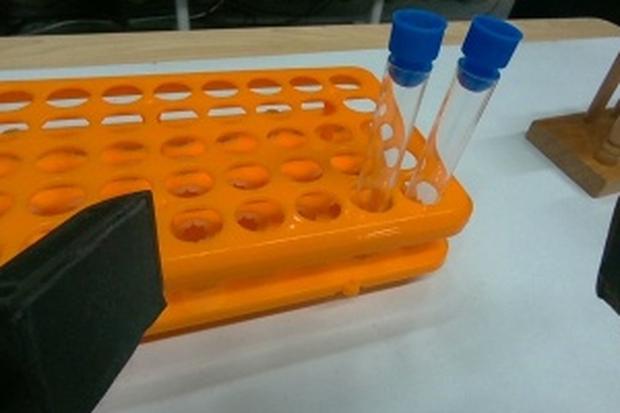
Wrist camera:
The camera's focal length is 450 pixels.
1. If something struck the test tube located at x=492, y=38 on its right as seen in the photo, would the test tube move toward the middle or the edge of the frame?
the middle
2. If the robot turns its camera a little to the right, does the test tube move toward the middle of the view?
yes
